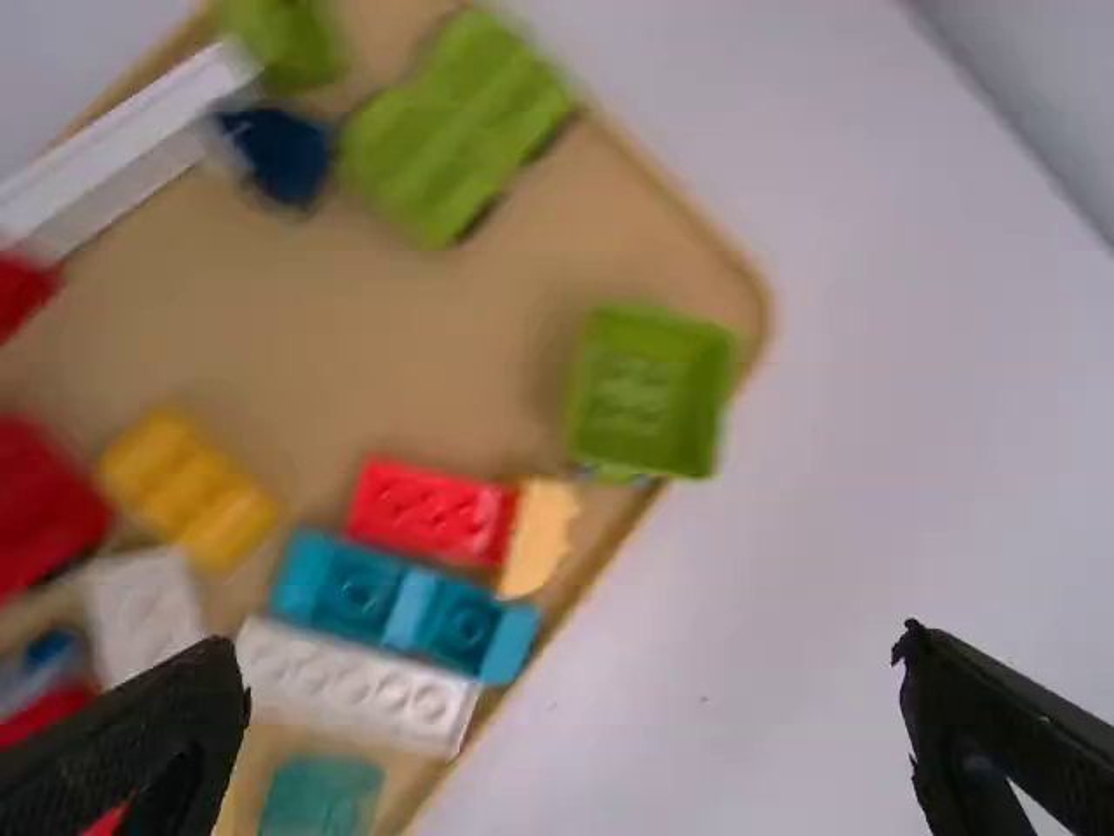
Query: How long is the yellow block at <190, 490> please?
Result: That's around 0.062 m.
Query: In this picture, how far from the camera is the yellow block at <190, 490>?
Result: Somewhere near 0.249 m.
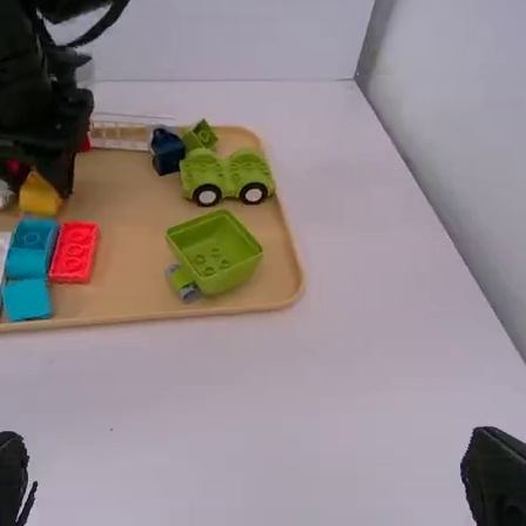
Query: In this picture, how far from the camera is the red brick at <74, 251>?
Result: Somewhere near 0.410 m.
